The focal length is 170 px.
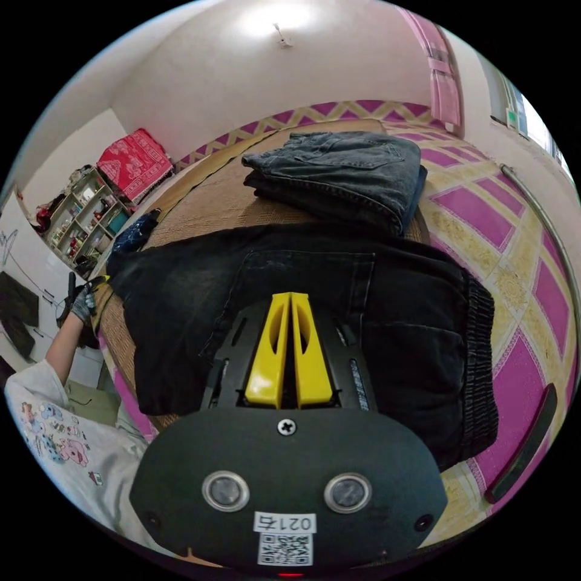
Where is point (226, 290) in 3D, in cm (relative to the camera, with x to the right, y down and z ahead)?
(-10.5, -0.9, 26.3)

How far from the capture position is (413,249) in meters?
0.194

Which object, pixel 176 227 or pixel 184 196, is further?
pixel 184 196

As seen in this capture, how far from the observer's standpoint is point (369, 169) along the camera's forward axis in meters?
0.227

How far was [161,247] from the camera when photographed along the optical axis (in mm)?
473

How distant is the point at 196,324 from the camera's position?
0.807 feet

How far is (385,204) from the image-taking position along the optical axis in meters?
0.190

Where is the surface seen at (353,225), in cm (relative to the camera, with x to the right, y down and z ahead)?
(9.3, -10.7, 24.1)

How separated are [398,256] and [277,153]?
345 millimetres

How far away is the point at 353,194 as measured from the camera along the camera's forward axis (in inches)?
8.44

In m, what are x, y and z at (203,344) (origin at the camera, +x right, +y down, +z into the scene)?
(-0.128, 0.069, 0.222)

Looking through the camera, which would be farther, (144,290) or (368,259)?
(144,290)

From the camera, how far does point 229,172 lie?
72.3 centimetres

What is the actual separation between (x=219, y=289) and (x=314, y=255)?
0.162 metres

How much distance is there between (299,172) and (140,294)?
506mm

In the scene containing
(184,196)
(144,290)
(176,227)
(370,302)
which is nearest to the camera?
(370,302)

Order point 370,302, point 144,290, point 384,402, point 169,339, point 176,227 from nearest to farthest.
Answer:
point 384,402 → point 370,302 → point 169,339 → point 144,290 → point 176,227

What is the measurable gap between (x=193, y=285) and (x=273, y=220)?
0.212 meters

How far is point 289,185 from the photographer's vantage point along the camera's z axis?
11.46 inches

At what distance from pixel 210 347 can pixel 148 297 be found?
0.290 meters

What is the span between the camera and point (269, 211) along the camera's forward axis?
14.71 inches

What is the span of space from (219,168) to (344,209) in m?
1.051

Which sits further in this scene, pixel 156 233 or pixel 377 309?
pixel 156 233
